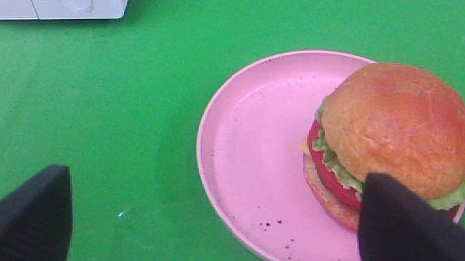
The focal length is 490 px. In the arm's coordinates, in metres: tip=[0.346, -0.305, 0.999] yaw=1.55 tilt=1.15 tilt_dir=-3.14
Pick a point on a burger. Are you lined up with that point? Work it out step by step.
Burger: pixel (394, 142)
Where the gripper would land if lowered straight down: below the image
Error right in the image ≈ 0.103 m
Error up in the image ≈ 0.122 m
Image right, in the arm's axes = (cos(yaw), sin(yaw)) = (cos(1.55), sin(1.55)) = (0.021, 1.000)
Image up, in the arm's axes = (-sin(yaw), cos(yaw)) = (-1.000, 0.021)
Move = error right * image right + error up * image up = 0.103 * (0.021, 1.000) + 0.122 * (-1.000, 0.021) = (-0.120, 0.106) m
Goal = tip + move = (0.346, -0.305) + (-0.120, 0.106) = (0.226, -0.199) m
Distance to move = sqrt((-0.120)^2 + 0.106^2) = 0.160 m
Lined up (within 0.02 m)? 0.160 >= 0.02, so no
